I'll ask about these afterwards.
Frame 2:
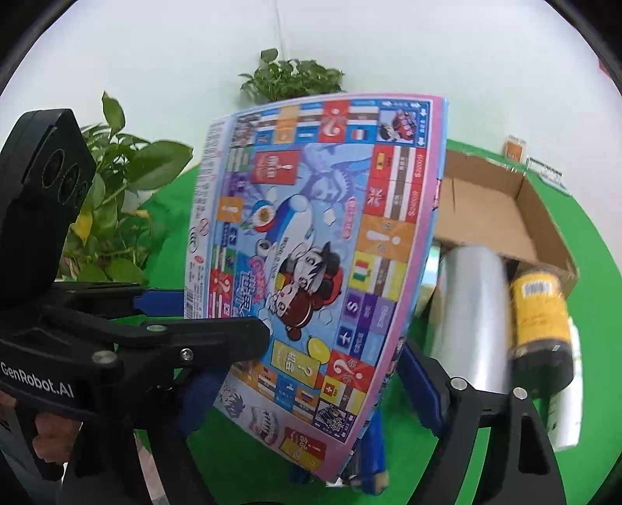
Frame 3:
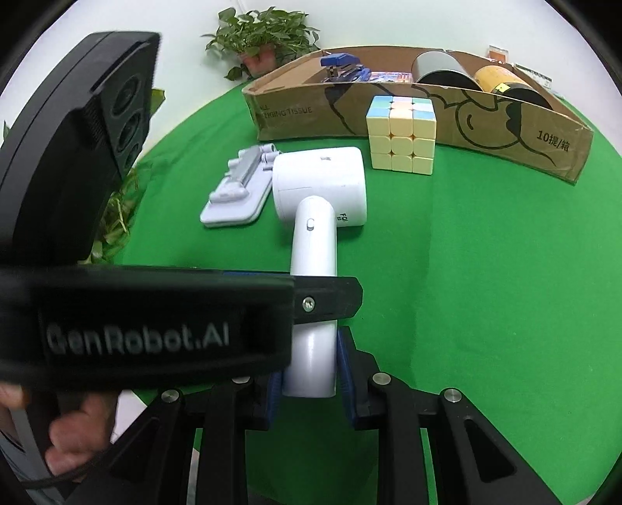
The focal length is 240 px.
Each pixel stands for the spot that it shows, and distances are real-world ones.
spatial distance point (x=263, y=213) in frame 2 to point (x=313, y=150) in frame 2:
1.4 inches
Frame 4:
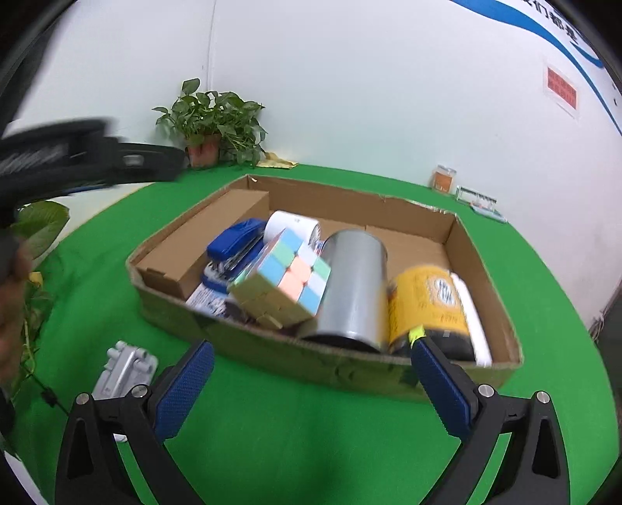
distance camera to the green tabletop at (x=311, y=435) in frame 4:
7.4 inches
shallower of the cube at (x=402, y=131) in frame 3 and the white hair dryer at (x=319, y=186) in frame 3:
the white hair dryer
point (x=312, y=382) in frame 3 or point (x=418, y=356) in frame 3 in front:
point (x=312, y=382) in frame 3
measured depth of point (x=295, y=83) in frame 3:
11.3 inches
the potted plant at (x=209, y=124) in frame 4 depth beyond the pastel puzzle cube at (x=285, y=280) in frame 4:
19.5 inches
